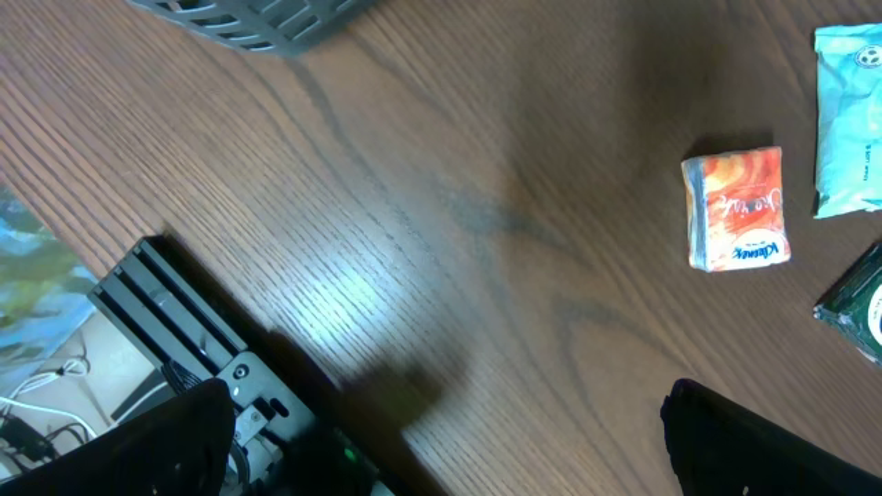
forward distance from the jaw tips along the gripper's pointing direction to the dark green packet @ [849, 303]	7 in
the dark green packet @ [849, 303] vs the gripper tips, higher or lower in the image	higher
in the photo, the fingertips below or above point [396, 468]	above
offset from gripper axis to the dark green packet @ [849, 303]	right by 10 in; down by 3 in
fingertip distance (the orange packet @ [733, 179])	10 in
